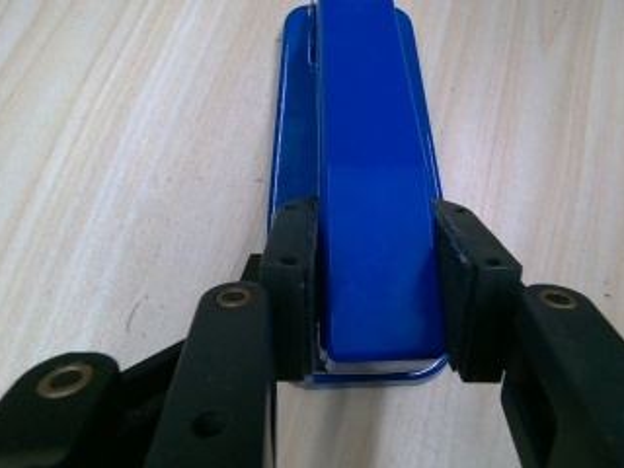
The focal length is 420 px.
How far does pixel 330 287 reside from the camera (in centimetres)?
8.8

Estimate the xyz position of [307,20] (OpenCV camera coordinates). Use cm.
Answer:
(-0.2, -8.3, 16.4)

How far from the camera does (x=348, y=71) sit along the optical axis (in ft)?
0.36

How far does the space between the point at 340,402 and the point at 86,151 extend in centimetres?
11.8

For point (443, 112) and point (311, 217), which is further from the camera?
point (443, 112)

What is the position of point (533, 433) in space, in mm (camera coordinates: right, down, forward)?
(37, 33, 68)

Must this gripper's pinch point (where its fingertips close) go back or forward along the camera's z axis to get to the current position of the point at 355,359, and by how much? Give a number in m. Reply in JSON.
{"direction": "back", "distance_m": 0.028}

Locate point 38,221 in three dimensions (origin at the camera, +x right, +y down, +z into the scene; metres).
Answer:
(-0.087, -0.004, 0.141)

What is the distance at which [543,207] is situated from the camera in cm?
14.8

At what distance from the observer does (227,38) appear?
0.16 metres

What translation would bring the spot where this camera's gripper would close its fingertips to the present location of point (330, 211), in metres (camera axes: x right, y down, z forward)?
(-0.014, -0.007, -0.017)

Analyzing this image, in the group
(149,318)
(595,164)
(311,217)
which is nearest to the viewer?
(311,217)

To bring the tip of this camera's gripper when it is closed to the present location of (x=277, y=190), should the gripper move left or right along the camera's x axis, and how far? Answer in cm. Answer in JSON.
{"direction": "left", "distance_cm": 2.9}

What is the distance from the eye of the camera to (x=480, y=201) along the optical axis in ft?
0.49

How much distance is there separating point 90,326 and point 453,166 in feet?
0.43

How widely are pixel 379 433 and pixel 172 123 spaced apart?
0.405ft

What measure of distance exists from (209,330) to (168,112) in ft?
0.36

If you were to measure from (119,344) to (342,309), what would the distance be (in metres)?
0.08

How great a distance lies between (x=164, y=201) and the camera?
5.68 inches

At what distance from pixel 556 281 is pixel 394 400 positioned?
0.07 meters

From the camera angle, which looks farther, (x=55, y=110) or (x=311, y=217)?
(x=55, y=110)

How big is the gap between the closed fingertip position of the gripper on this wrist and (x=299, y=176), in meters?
0.04

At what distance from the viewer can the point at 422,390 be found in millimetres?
129

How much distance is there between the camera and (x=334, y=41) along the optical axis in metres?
0.12

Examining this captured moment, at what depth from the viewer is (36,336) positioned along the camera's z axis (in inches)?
5.17

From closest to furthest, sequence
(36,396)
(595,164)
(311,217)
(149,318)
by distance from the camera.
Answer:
(36,396) < (311,217) < (149,318) < (595,164)

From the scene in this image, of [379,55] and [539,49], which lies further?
[539,49]
